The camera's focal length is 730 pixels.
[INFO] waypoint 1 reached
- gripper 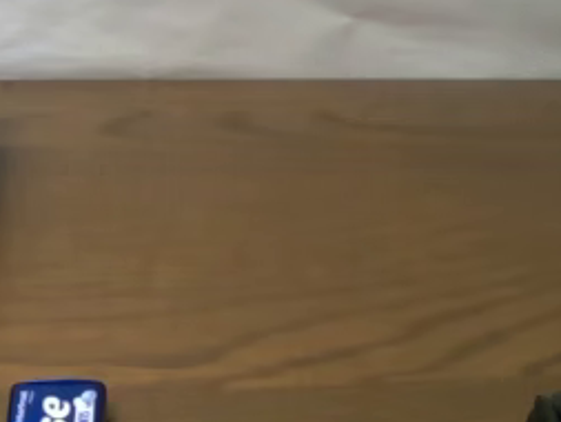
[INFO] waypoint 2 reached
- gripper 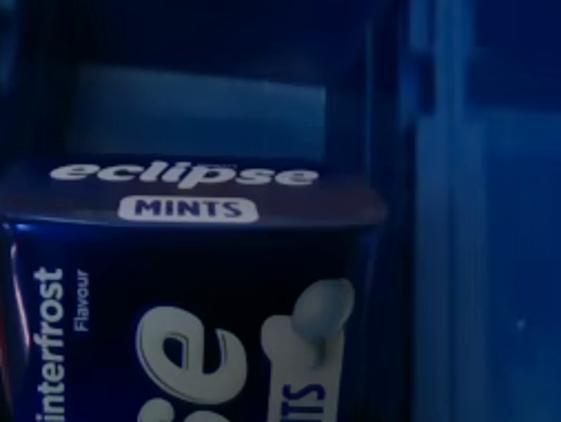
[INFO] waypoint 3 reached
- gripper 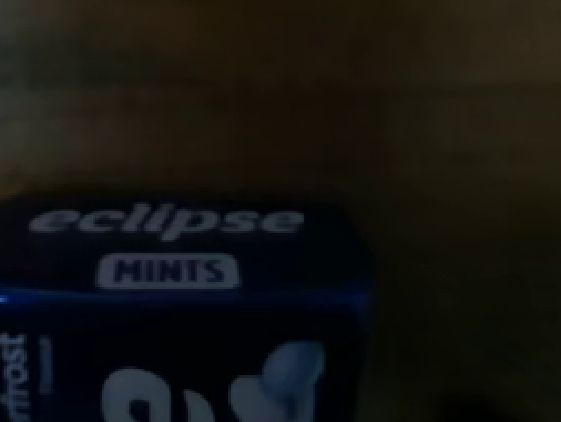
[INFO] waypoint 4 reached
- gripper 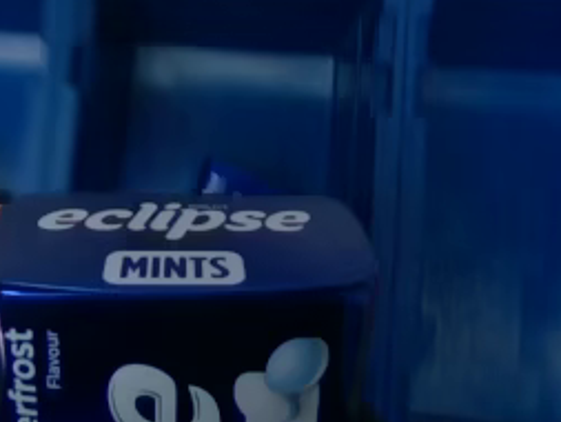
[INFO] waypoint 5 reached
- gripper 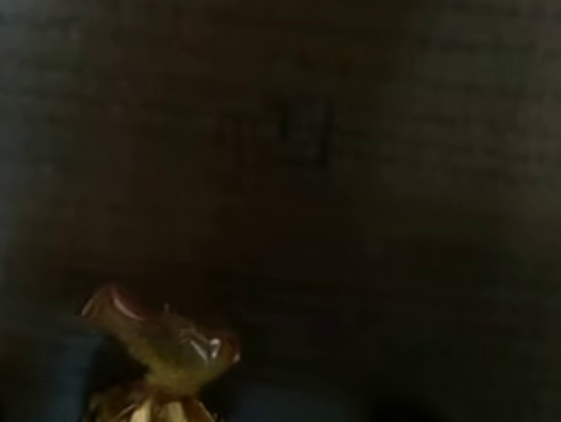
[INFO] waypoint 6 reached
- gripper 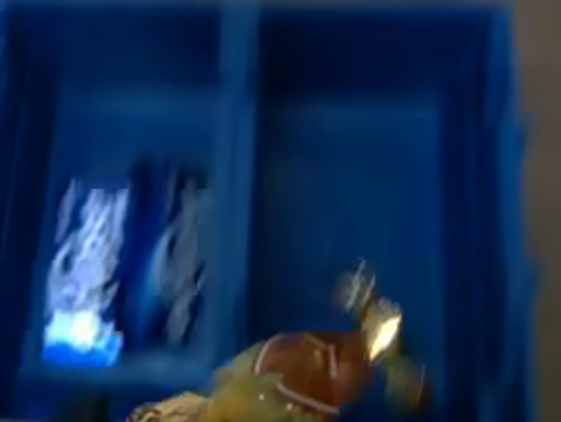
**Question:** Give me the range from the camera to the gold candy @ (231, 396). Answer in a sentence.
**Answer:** From where the picture was taken, the gold candy @ (231, 396) is about 8.3 cm away.

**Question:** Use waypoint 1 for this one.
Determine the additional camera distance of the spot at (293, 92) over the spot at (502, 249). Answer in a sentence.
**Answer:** Compared with the spot at (502, 249), the spot at (293, 92) is farther from the lens by 16.8 cm.

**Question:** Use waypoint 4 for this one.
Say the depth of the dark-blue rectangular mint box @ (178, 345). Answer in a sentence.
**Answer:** The estimated depth of the dark-blue rectangular mint box @ (178, 345) from the camera is 6.1 cm.

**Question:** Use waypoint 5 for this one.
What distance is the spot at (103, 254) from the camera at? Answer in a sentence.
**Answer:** Looking through the camera, the spot at (103, 254) is about 9.1 cm away.

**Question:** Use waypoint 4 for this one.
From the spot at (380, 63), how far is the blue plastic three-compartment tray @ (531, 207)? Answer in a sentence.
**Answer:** Between the spot at (380, 63) and the blue plastic three-compartment tray @ (531, 207), the distance is 11.0 cm.

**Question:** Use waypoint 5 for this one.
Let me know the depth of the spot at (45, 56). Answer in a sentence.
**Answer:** The z-distance from the camera to the spot at (45, 56) is 8.2 cm.

